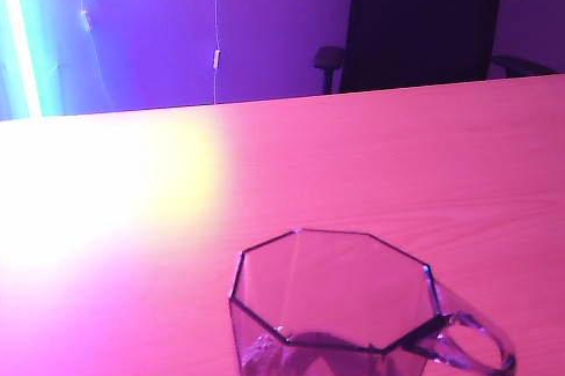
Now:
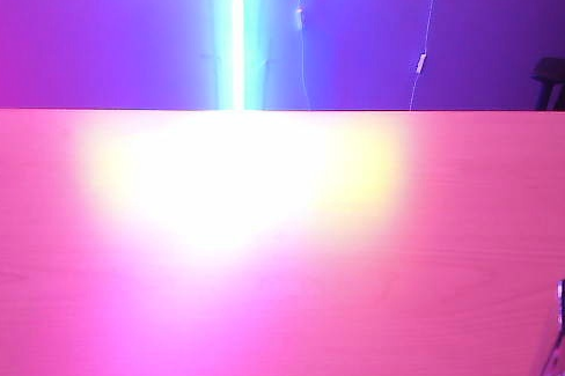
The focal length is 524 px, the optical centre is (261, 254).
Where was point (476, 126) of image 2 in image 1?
[247, 116]
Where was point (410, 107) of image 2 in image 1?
[214, 100]
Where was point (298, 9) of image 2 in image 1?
[82, 11]
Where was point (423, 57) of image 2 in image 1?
[217, 53]
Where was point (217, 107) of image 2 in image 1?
[10, 116]
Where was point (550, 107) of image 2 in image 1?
[334, 90]
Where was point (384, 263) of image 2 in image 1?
[153, 258]
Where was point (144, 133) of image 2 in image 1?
out of view
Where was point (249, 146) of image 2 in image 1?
[16, 157]
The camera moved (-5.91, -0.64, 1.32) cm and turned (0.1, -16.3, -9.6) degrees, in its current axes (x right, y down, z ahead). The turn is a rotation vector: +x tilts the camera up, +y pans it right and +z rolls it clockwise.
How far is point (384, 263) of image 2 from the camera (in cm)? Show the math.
Match in image 1: (153, 258)
Lens distortion: small
Corrected for the turn = (153, 258) rotated by (-0.1, 16.3, 9.6) degrees = (304, 253)
Shift in x = 304 - 384 = -80 px
Pixels from centre = 304 - 261 = 43 px
Depth = (focal length · move right - pixels from centre · move ahead) / shift = (524 · (-5.91) - 43 · 1.32) / (-80) = (-3096.84 - 56.76) / (-80) = -3153.6 / (-80) = 39.4 cm
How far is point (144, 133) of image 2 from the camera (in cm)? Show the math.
Match in image 1: out of view, so can't triangulate
Depth by eye ≈ 62.2 cm
